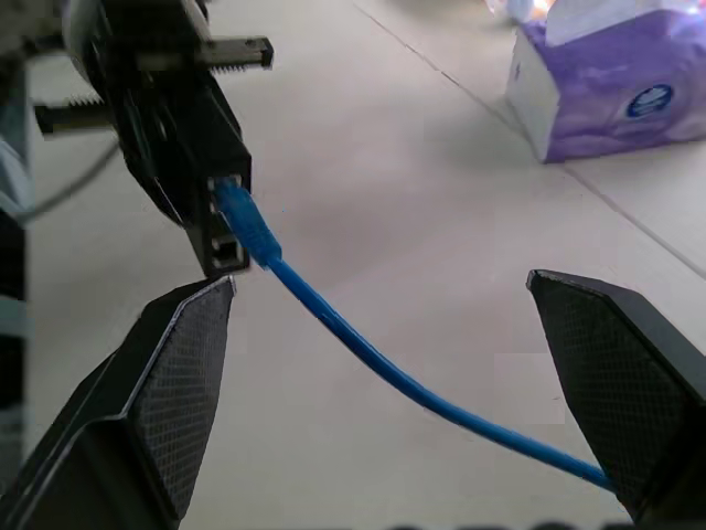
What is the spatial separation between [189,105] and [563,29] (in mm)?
270

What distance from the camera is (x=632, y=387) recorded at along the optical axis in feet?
0.219

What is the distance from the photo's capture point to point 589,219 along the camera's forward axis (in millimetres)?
283

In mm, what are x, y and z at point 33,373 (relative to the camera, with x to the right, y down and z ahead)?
(-201, 70, 276)

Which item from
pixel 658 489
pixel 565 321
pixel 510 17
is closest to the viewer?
pixel 658 489

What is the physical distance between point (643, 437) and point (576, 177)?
0.945ft

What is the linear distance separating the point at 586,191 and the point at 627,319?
26.6cm

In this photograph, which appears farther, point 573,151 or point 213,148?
point 573,151

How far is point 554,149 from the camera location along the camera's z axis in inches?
12.28

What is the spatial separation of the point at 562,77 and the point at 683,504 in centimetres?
29.0

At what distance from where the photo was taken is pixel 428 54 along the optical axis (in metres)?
0.427

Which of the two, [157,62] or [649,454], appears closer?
[649,454]

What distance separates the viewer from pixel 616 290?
0.250 feet

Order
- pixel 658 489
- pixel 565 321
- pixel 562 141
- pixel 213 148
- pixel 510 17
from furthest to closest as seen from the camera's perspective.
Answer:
pixel 510 17 → pixel 562 141 → pixel 213 148 → pixel 565 321 → pixel 658 489

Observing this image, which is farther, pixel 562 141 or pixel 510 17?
pixel 510 17

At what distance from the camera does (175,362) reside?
0.069 m

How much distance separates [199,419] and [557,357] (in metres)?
0.072

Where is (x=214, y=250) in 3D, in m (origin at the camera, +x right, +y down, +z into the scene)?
(-0.045, -0.005, 0.147)

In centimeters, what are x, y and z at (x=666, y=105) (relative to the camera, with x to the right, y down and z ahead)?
(22.1, -11.0, 29.7)

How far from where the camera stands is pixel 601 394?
0.075 m

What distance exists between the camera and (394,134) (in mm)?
362

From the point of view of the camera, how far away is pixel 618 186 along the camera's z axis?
11.75 inches

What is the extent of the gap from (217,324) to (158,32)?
11.9cm
